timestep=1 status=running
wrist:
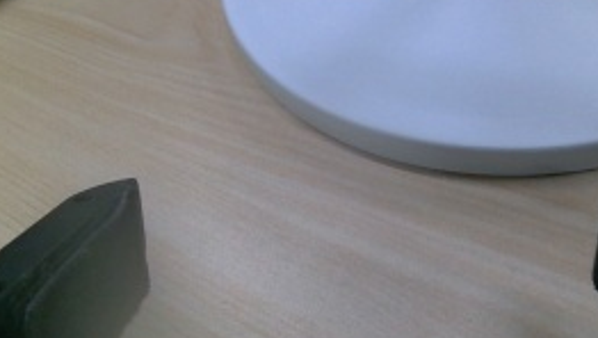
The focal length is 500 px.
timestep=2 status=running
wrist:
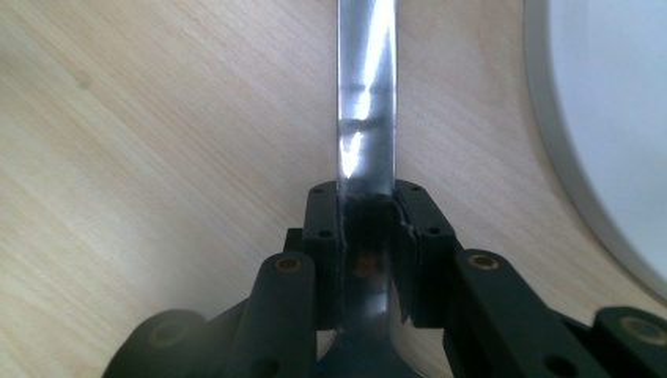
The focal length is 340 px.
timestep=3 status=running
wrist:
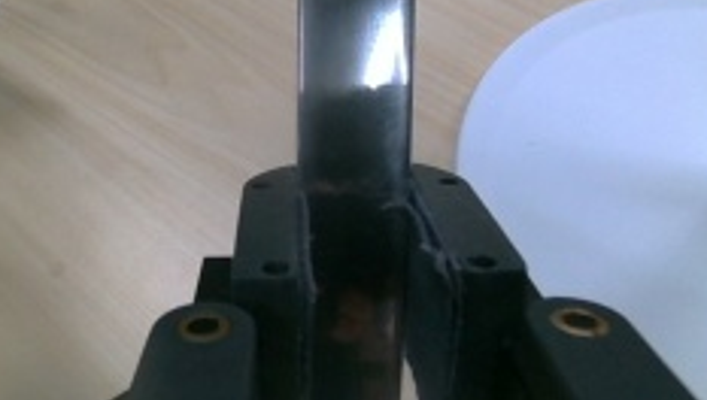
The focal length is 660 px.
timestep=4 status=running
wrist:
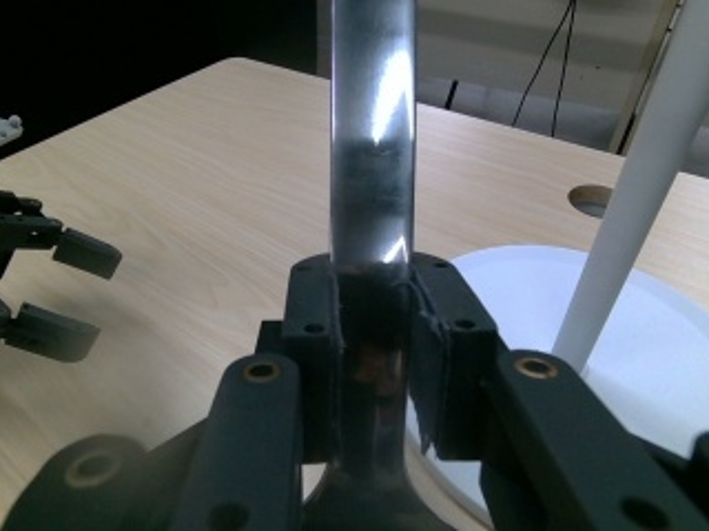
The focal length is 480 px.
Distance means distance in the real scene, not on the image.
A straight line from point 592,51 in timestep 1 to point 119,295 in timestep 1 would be 14.6 centimetres long.
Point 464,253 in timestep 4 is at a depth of 37.8 centimetres.
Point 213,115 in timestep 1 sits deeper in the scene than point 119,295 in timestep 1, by 9.2 centimetres.
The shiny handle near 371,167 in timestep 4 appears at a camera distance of 8.9 centimetres.
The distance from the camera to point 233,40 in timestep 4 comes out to 122.0 centimetres.
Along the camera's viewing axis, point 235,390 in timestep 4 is 6.4 centimetres out.
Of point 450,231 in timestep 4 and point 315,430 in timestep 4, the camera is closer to point 315,430 in timestep 4.
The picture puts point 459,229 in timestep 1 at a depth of 13.4 centimetres.
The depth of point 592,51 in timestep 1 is 14.6 centimetres.
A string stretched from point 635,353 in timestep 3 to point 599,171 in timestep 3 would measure 18.3 centimetres.
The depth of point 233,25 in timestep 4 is 120.2 centimetres.
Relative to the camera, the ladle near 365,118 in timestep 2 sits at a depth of 8.8 centimetres.
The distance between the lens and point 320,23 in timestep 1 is 17.4 centimetres.
